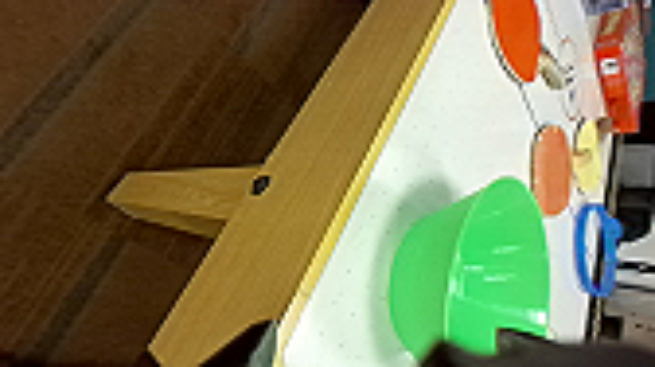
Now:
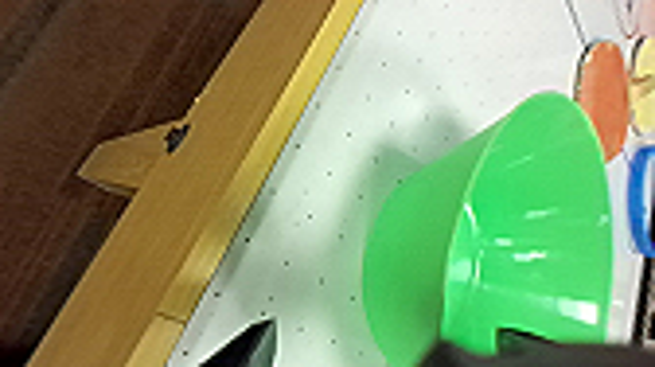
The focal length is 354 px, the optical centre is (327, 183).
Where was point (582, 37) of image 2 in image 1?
[535, 120]
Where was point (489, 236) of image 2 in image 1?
[468, 263]
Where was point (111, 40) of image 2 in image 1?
[144, 83]
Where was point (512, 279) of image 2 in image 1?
[484, 295]
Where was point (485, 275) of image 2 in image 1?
[466, 290]
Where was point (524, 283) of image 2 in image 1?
[491, 298]
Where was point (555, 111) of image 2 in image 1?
[512, 187]
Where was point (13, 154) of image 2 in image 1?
[48, 178]
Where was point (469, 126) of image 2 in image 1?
[456, 188]
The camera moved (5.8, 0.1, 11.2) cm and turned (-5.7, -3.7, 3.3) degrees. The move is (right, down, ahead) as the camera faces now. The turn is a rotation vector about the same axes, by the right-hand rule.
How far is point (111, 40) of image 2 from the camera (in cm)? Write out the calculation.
Same point in image 1: (144, 83)
Lens distortion: small
Without the rotation = (144, 83) rotated by (5.7, 3.7, -3.3) degrees = (160, 58)
Disparity in x = 160 - 111 = 49 px
Pixels from centre = 160 - 327 = -167 px
Depth = (focal length * move right - pixels from centre * move ahead) / disparity = (354 * 5.8 - (-167) * 11.2) / 49 = (2053.2 - (-1870.4)) / 49 = 3923.6 / 49 = 80.1 cm
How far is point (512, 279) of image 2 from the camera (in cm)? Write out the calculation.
Same point in image 1: (484, 295)
Lens distortion: small
Without the rotation = (484, 295) rotated by (5.7, 3.7, -3.3) degrees = (513, 250)
Disparity in y = 250 - 279 = -29 px
Pixels from centre = 250 - 183 = 67 px
Depth = (focal length * move down - pixels from centre * move ahead) / disparity = (354 * 0.1 - 67 * 11.2) / (-29) = (35.4 - 750.4) / (-29) = -715 / (-29) = 24.7 cm
